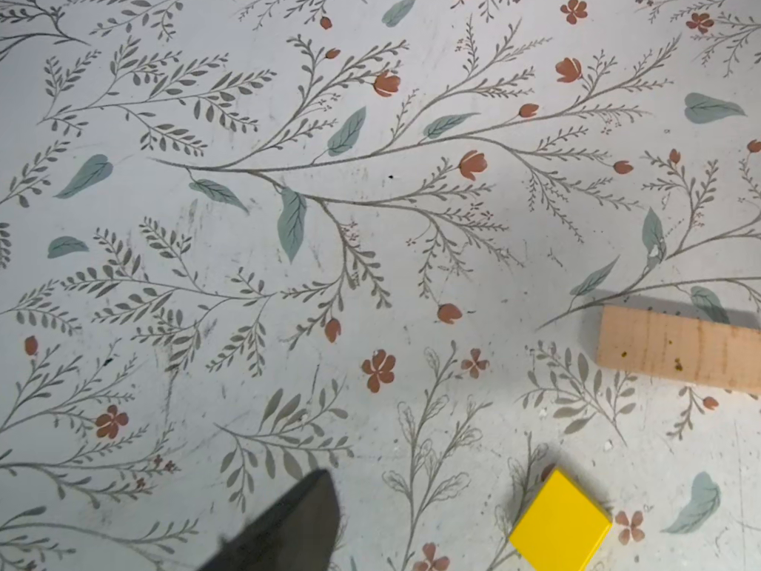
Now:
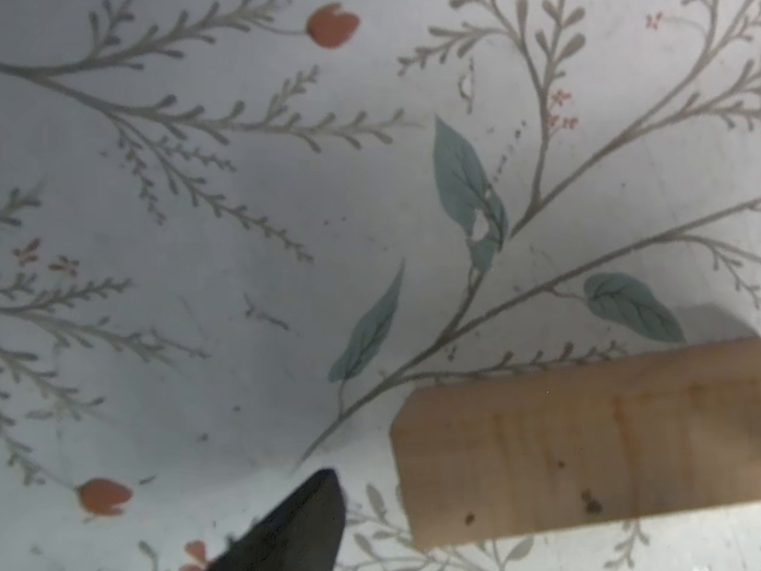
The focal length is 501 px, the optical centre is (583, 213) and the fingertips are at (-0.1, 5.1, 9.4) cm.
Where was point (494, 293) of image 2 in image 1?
[652, 280]
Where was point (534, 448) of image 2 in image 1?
[661, 331]
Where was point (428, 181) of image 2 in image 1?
[639, 229]
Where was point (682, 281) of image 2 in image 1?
[733, 299]
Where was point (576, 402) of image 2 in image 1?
[682, 318]
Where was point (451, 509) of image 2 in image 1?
[618, 347]
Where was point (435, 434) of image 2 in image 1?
[621, 312]
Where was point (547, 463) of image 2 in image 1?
[664, 339]
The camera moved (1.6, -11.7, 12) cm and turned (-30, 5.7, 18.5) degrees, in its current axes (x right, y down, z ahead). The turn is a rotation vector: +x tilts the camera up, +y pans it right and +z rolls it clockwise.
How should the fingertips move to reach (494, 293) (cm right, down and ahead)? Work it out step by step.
In image 1: (652, 280)
Lens distortion: small
With the camera's turn undone = (652, 280) rotated by (30, -5.7, -18.5) degrees = (579, -8)
Shift in y = -8 - 293 = -301 px
Pixels from centre = -8 - 213 = -221 px
Depth = (focal length * move down - pixels from centre * move ahead) / shift = (501 * (-11.7) - (-221) * 12) / (-301) = (-5861.7 - (-2652)) / (-301) = -3209.7 / (-301) = 10.7 cm
Right of the camera = (x - centre x) * depth / focal length = (494 - 583) * 10.7 / 501 = -1.9 cm
Down from the camera = (y - centre y) * depth / focal length = (293 - 213) * 10.7 / 501 = 1.7 cm
Offset = (right, down, depth) - fingertips = (-1.9, 1.7, 10.7) - (-0.1, 5.1, 9.4) = (-1.8, -3.4, 1.3) cm
Between the fingers? no
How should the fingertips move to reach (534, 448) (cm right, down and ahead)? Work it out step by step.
In image 1: (661, 331)
Lens distortion: small
With the camera's turn undone = (661, 331) rotated by (30, -5.7, -18.5) degrees = (602, 43)
Shift in y = 43 - 448 = -405 px
Pixels from centre = 43 - 213 = -170 px
Depth = (focal length * move down - pixels from centre * move ahead) / shift = (501 * (-11.7) - (-170) * 12) / (-405) = (-5861.7 - (-2040)) / (-405) = -3821.7 / (-405) = 9.4 cm
Right of the camera ~ -0.9 cm
Down from the camera ~ 4.1 cm
Offset = (right, down, depth) - fingertips = (-0.9, 4.1, 9.4) - (-0.1, 5.1, 9.4) = (-0.8, -1.0, 0.0) cm
Between the fingers? yes
